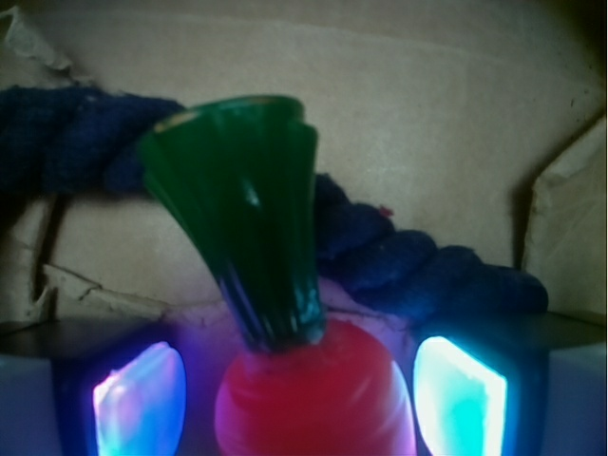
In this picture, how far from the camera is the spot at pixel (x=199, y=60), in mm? 62 mm.
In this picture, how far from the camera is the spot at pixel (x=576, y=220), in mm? 65 mm.
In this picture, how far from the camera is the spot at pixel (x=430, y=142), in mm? 65 mm.
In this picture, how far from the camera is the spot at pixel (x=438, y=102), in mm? 65 mm.
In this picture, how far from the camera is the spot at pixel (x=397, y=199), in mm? 65 mm.
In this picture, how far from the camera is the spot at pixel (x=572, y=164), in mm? 64 mm.
